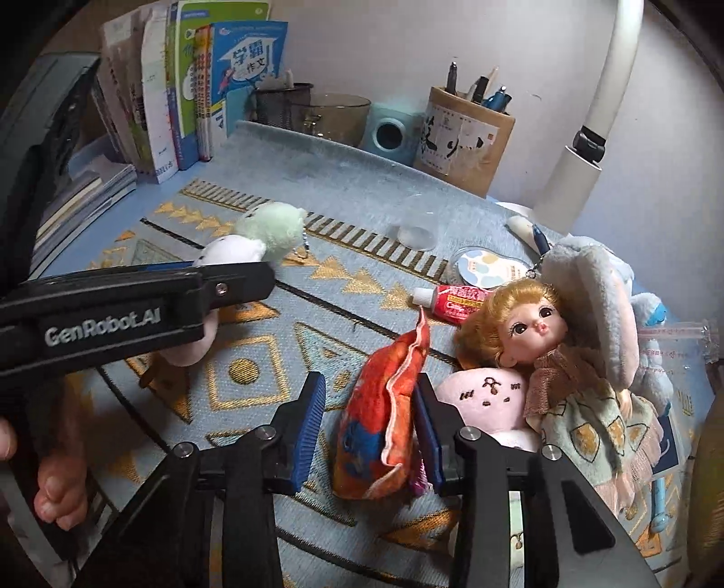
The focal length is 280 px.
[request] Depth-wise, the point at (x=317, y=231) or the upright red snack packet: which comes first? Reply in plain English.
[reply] The upright red snack packet sits closer.
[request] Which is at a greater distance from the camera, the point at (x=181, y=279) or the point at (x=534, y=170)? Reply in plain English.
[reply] The point at (x=534, y=170) is more distant.
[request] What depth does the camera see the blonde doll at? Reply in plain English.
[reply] Approximately 12.4 centimeters.
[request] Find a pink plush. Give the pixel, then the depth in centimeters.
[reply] (x=488, y=398), 12.4 centimeters
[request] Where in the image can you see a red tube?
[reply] (x=457, y=299)
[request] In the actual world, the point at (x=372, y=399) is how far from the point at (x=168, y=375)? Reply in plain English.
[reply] About 11.9 centimeters.
